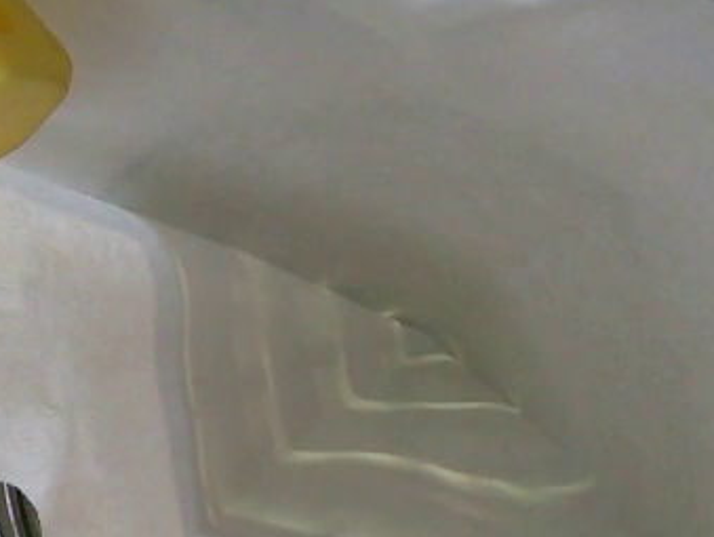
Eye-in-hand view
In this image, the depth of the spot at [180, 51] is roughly 4 inches.
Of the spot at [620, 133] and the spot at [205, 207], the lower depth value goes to the spot at [620, 133].
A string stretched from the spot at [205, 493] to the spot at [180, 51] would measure 2 inches.
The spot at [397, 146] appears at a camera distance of 4 inches.
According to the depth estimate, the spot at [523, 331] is 5 inches from the camera.
